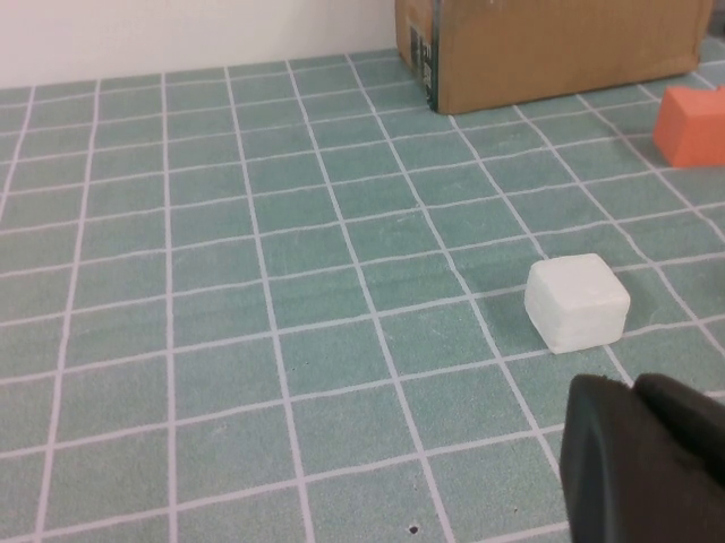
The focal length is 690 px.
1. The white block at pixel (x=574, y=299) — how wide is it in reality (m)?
around 0.046 m
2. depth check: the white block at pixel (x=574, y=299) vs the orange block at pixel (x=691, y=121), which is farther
the orange block
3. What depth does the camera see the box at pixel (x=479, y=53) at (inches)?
around 18.2 in
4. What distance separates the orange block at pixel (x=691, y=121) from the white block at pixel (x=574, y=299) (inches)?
around 6.9 in
